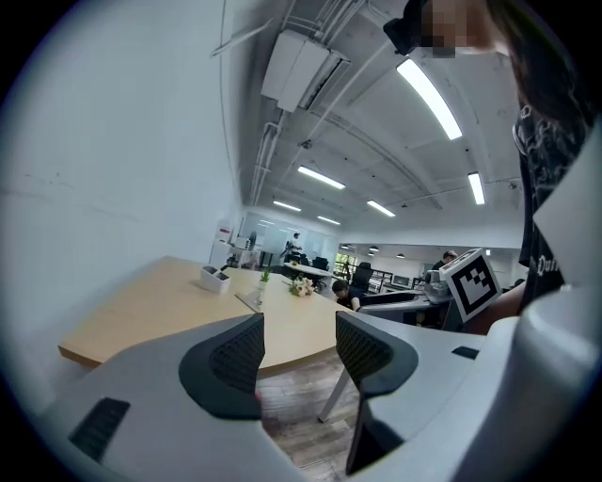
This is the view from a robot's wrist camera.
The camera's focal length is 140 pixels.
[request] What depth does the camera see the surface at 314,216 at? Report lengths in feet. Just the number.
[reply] 19.7
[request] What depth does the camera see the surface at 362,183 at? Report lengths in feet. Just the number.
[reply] 13.9
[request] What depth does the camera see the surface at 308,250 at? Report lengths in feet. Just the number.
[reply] 18.9
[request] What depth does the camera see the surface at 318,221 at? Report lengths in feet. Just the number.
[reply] 19.6
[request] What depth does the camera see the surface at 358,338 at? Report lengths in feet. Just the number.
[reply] 0.2
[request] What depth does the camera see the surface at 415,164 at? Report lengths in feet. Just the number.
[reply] 8.2
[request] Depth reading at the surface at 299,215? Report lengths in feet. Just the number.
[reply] 19.4
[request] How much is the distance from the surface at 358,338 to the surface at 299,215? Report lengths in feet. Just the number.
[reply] 19.6
